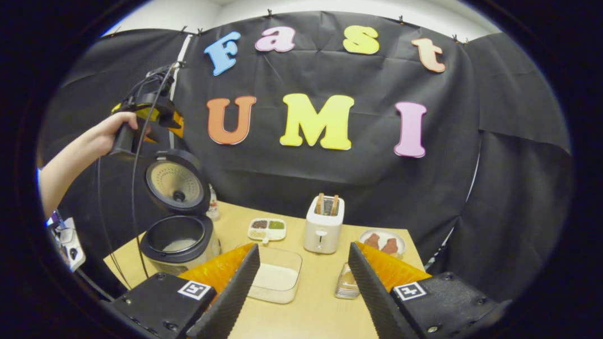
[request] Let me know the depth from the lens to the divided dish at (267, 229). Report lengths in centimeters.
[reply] 71.7
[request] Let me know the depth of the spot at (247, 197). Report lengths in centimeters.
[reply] 98.1
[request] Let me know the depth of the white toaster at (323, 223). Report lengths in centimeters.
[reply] 54.9
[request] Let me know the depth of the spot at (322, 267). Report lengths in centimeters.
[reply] 51.3
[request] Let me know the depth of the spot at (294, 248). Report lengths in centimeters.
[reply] 61.2
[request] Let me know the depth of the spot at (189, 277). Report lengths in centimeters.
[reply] 7.2
